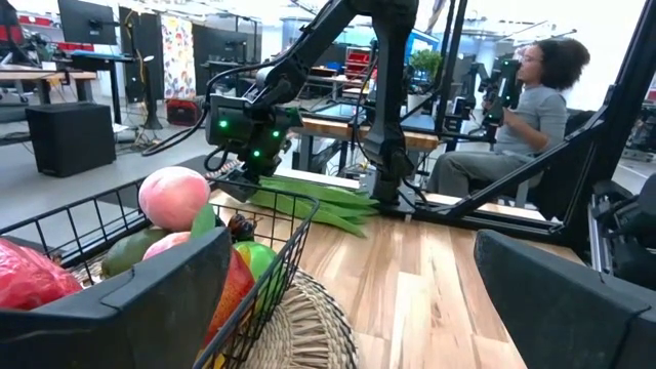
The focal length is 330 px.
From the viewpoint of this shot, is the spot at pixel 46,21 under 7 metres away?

Yes.

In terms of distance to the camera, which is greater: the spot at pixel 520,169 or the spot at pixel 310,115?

The spot at pixel 310,115.

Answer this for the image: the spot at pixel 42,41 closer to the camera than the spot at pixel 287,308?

No.

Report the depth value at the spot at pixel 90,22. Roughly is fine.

3.4 metres.

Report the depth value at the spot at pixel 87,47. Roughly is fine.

3.5 metres.

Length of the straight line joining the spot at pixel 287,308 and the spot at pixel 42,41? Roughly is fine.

3.9 metres.

